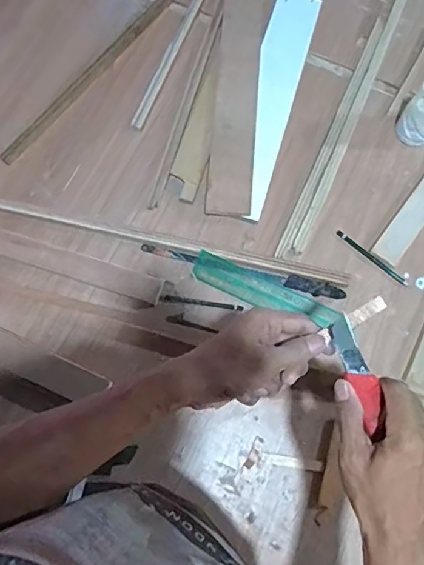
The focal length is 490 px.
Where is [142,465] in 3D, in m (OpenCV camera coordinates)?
(-0.093, 0.248, 0.667)

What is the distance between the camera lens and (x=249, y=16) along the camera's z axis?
84.8 centimetres

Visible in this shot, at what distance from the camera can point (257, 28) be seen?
0.840 metres

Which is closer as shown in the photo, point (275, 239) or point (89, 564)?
point (89, 564)

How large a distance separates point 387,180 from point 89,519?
2.183 feet

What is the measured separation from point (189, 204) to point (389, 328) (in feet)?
1.175

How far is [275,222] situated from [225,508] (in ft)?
1.364

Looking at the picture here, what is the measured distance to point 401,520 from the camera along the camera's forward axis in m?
0.375

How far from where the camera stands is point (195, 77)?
827 millimetres

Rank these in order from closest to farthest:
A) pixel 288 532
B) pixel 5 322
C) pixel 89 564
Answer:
pixel 89 564
pixel 288 532
pixel 5 322

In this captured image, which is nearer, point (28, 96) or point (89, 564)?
point (89, 564)

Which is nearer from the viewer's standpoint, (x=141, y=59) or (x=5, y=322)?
(x=5, y=322)

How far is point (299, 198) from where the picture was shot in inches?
30.28

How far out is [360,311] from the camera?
1.423 feet

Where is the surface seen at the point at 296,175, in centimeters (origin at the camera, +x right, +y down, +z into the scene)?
(13.8, -17.4, 78.5)

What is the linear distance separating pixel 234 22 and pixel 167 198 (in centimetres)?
34.8

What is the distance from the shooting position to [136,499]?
42.9cm

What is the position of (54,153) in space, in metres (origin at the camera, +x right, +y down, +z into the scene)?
(-0.255, -0.210, 0.793)

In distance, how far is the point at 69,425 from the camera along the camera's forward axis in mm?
383

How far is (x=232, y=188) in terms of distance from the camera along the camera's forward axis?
754 millimetres

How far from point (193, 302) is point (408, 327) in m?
0.320

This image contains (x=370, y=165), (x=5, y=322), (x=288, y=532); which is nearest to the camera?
(x=288, y=532)

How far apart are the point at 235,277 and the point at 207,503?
1.036 feet
